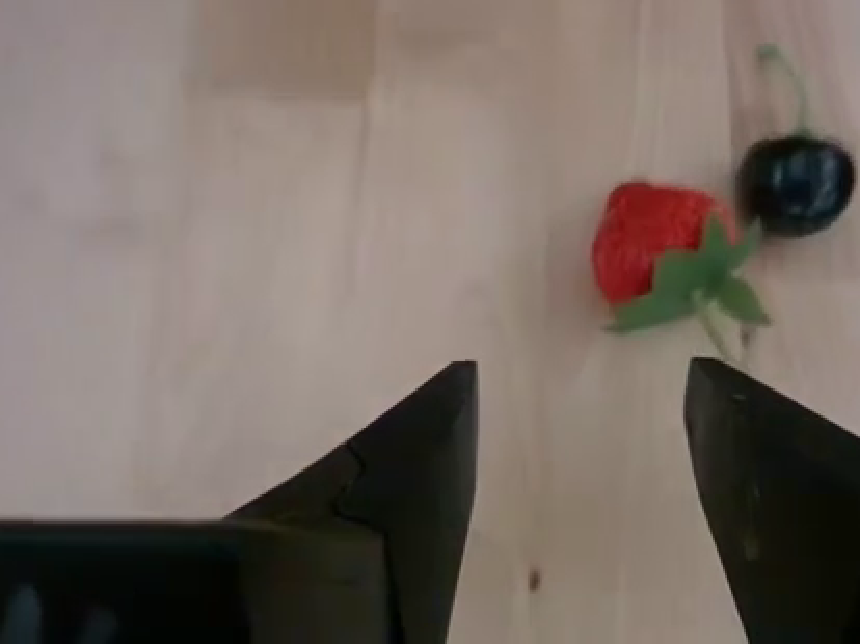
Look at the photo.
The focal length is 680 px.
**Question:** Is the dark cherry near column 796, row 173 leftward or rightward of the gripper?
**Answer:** Right

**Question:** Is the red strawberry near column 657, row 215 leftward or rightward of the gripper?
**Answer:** Right

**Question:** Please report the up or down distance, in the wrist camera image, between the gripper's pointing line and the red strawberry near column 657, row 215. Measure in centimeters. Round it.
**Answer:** 2 cm up

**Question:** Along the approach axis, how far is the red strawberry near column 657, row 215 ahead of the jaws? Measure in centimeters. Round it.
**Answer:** 4 cm

